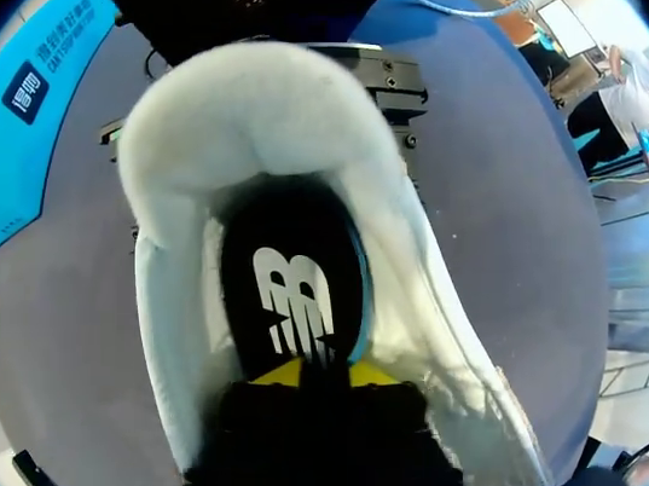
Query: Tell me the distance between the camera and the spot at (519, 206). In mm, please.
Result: 171 mm
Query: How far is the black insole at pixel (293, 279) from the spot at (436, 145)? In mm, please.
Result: 146 mm
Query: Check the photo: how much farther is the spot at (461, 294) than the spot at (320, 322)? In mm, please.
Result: 50 mm
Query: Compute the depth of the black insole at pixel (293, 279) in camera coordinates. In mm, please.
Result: 99 mm
